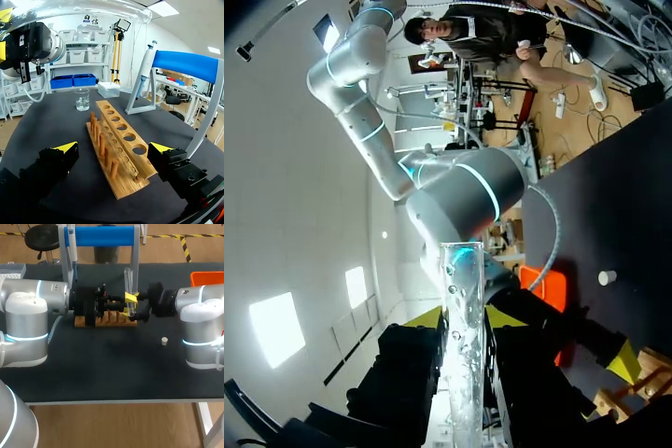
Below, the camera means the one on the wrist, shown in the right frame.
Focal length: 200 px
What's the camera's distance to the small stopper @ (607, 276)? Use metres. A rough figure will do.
0.2 m
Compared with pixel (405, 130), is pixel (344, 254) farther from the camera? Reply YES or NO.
NO
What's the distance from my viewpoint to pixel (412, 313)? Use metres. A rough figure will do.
5.0 m
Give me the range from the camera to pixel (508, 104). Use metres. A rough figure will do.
2.6 m
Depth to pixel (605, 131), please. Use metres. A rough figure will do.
0.9 m
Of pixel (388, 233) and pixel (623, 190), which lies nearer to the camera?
pixel (623, 190)
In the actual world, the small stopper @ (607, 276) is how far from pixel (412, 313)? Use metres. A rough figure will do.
5.5 m
